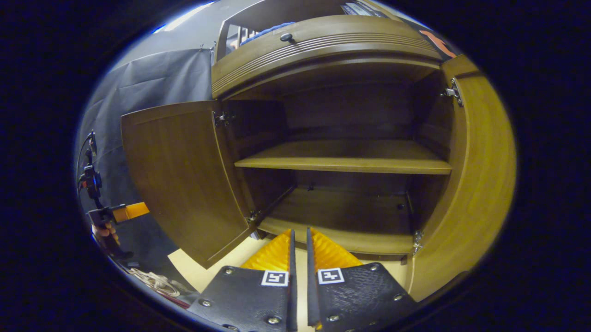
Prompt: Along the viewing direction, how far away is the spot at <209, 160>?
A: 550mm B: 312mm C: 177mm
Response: B

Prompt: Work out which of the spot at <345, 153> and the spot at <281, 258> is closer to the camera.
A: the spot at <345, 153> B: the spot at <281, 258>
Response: B

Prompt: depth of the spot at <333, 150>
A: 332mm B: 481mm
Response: A

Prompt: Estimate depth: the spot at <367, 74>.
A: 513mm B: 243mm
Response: B

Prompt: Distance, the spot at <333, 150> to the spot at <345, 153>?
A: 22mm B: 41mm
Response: B

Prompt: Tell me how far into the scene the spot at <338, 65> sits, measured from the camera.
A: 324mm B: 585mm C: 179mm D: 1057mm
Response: C

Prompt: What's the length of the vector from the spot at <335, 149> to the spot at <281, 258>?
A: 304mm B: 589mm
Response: A

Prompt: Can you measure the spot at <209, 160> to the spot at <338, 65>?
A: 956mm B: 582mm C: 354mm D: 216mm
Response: C

